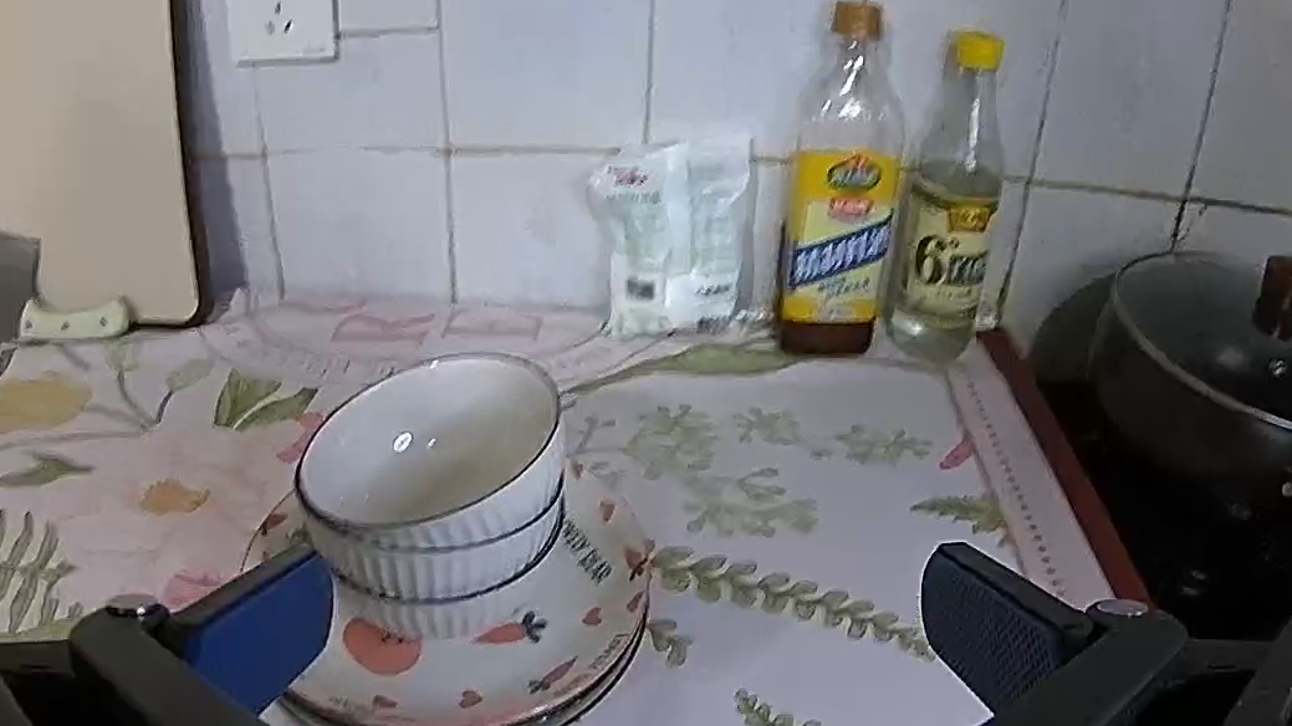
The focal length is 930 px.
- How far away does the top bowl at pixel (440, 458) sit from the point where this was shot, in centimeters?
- Depth: 43.0 centimeters.
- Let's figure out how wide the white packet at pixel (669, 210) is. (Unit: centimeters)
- It's about 10.1 centimeters across.
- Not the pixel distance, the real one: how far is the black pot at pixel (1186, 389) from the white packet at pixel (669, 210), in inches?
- Approximately 14.8 inches.
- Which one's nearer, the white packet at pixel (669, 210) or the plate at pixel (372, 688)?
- The closer one is the plate.
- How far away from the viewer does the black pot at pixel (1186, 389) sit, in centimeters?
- Looks like 49.6 centimeters.
